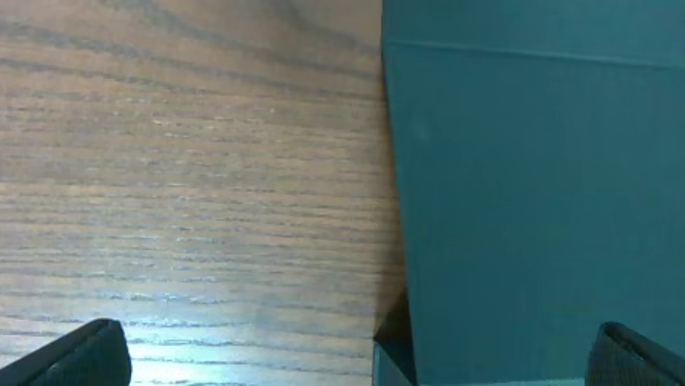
### Please estimate how far the surface at (588, 64) lies from the surface at (559, 374). Use mm. Number only.
185

### What's the distance from my viewpoint to the surface at (559, 374)? Use mm. Number only.
205

### depth check: the surface at (51, 355) beyond the surface at (653, 212)?
Nope.

### Camera distance of the surface at (366, 65)? Use mm. Number only.
278

### So is the surface at (239, 85) further from the camera than 100 mm, would you say?
Yep.

### quick check: the surface at (631, 341) or the surface at (588, 64) closer to cam?
surface at (631, 341)

### how far is it the surface at (51, 355) to the surface at (631, 341)
Use mm. Number only.
93

